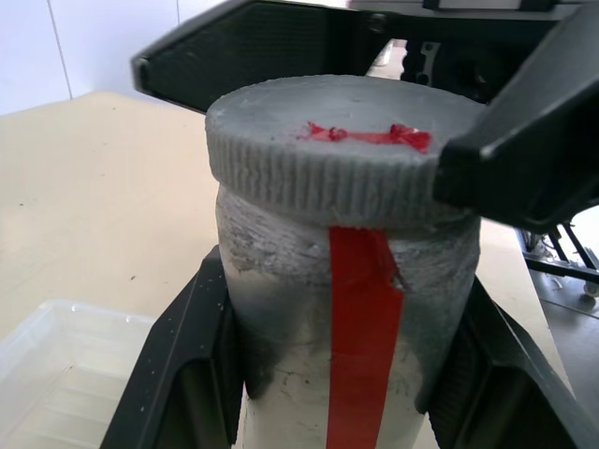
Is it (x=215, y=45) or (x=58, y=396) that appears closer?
(x=215, y=45)

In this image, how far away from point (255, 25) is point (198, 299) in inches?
2.42

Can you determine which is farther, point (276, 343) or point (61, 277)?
point (61, 277)

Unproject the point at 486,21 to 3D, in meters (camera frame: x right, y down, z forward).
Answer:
(0.044, -0.048, 0.085)

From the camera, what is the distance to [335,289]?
5.5 cm

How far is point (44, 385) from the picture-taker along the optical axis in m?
0.203

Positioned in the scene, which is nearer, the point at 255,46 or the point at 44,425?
the point at 255,46

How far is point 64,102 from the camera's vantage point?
0.692 meters

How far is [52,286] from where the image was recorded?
0.274m

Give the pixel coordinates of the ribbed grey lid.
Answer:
(346, 150)

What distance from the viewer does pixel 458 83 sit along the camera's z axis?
10.3 cm

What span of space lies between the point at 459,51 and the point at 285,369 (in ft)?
0.298

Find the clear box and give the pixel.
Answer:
(55, 383)

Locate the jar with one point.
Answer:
[346,308]

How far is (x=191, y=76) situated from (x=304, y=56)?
0.036 m

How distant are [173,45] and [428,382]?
0.080m

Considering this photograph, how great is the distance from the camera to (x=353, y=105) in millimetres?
66

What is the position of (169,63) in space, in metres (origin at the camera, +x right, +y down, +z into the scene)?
(-0.026, -0.032, 0.072)

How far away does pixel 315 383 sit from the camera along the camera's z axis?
0.206 feet

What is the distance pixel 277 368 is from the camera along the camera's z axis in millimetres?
64
